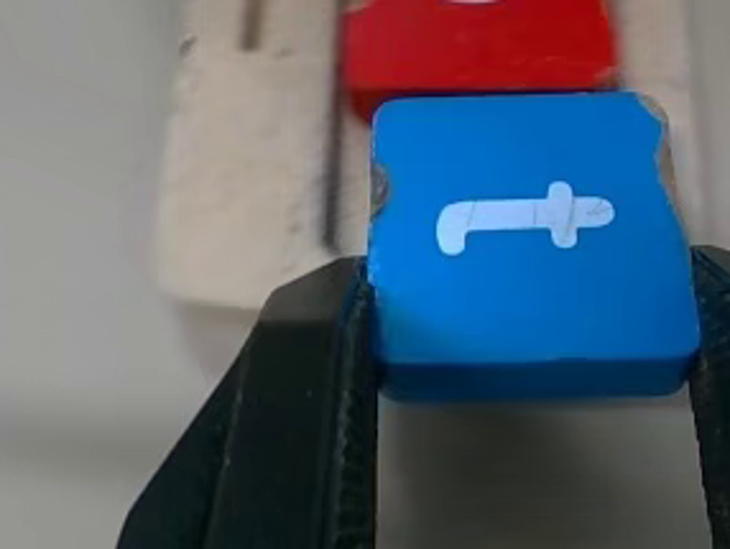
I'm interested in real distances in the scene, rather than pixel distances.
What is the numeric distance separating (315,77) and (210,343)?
34 mm

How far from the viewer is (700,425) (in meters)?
0.09

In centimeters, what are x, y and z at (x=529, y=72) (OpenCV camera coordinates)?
(1.9, -2.3, 11.2)

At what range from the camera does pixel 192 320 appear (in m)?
0.12

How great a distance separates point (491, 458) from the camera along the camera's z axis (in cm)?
10.8

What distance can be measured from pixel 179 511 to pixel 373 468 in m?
0.02

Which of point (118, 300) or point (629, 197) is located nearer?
point (629, 197)

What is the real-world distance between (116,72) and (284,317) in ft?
0.19

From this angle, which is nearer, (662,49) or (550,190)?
(550,190)

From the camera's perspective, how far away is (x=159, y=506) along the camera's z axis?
0.07m

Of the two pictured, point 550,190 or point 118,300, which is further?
point 118,300

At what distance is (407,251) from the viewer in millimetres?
94

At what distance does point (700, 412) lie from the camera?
0.300 feet

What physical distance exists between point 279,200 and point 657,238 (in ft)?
0.14

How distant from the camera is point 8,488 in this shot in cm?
11.2

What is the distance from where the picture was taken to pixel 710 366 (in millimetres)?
87

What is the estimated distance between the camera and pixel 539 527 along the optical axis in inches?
4.12

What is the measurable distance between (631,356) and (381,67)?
0.05 m

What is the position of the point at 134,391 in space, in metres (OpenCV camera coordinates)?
(-0.025, 0.013, 0.114)

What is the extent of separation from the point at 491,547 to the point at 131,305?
48mm

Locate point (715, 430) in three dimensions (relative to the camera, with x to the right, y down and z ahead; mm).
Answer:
(31, 14, 88)
